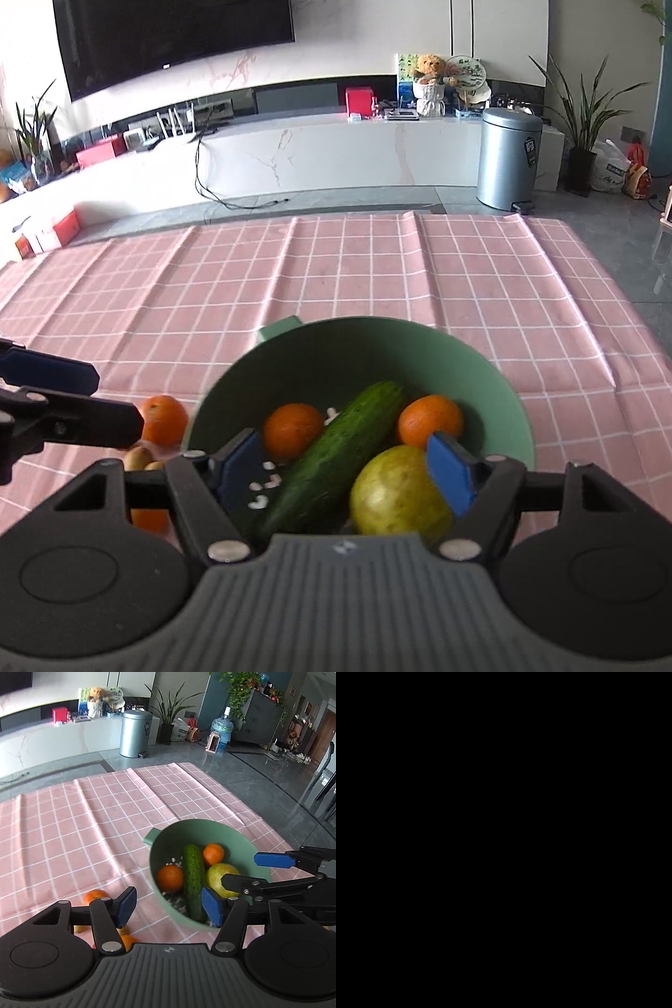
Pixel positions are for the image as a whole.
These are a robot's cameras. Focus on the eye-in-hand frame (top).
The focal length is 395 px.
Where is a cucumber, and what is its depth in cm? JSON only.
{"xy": [336, 453], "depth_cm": 23.7}
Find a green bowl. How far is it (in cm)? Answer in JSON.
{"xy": [368, 336], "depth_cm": 28.1}
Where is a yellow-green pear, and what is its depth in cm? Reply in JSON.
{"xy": [394, 495], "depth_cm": 20.1}
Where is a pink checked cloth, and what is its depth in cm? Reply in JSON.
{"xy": [404, 263], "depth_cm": 47.3}
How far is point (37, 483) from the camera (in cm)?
26.9
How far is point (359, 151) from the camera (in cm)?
156.1
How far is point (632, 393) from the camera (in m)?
0.301
